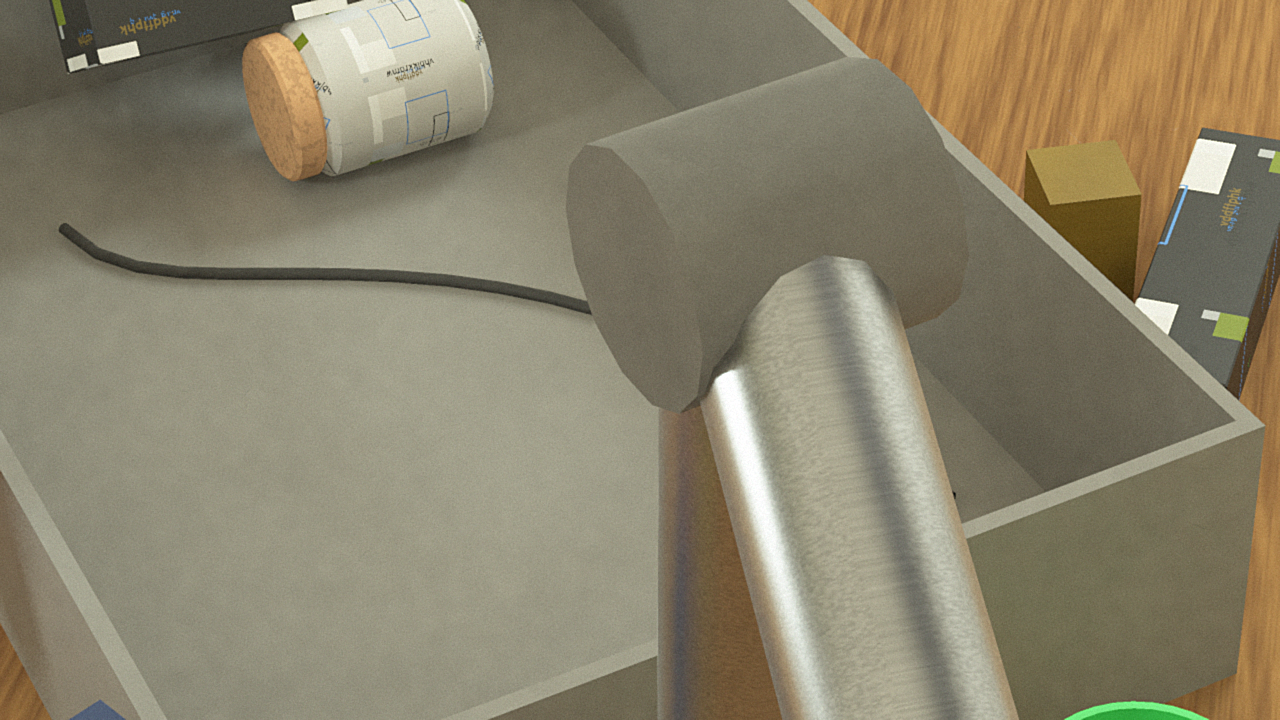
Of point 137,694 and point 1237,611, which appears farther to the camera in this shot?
point 1237,611

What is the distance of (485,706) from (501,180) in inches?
18.81

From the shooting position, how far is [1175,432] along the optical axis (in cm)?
118.0

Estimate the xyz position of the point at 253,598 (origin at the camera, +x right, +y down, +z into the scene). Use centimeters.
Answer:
(-15.0, 9.3, 125.4)

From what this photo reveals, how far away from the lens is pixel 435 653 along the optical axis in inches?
48.29

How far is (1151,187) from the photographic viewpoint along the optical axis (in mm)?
1458

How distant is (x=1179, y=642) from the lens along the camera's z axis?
46.52 inches

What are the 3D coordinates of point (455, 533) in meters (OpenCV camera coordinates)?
(-0.073, 0.069, 1.281)

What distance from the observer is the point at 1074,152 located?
1373 mm

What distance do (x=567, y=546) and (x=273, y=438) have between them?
142 millimetres

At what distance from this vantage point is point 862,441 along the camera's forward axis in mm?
657

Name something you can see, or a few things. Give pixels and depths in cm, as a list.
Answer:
- jar (367, 84): 143.7 cm

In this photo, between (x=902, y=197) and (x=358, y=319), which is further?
(x=358, y=319)

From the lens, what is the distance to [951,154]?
1273 mm

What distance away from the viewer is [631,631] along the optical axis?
1233mm

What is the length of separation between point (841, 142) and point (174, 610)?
0.627m

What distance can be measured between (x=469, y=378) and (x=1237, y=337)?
1.045 ft

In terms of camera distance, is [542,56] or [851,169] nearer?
[851,169]
